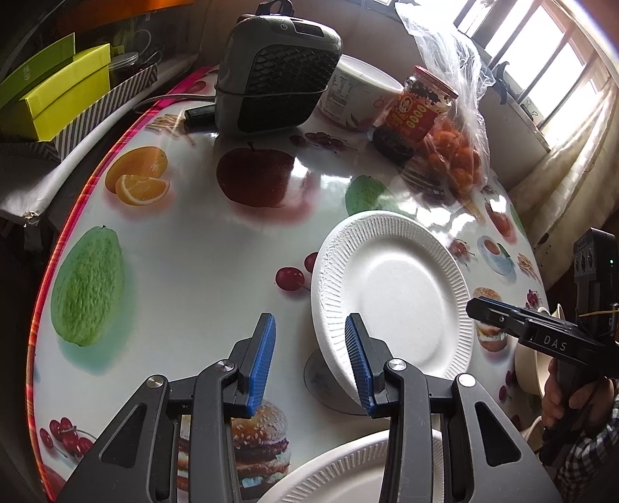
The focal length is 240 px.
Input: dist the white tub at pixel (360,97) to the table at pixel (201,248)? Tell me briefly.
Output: Best guess: 26.3 centimeters.
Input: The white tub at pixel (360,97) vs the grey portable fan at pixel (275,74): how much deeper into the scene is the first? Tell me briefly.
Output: 9.3 centimeters more distance.
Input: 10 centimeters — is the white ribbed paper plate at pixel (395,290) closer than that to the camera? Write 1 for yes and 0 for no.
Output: 0
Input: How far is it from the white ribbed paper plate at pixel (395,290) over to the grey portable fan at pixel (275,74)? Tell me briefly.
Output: Looks like 21.2 centimeters.
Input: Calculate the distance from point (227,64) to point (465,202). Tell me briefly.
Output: 38.4 centimeters
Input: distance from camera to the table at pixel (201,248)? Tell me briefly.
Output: The camera is 15.8 centimeters from the table at pixel (201,248).
